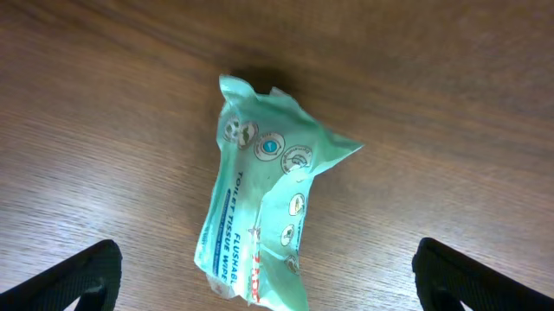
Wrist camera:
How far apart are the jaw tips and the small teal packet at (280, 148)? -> roughly 4.4 cm
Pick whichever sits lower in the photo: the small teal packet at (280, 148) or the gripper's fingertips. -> the gripper's fingertips
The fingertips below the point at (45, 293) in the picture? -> no
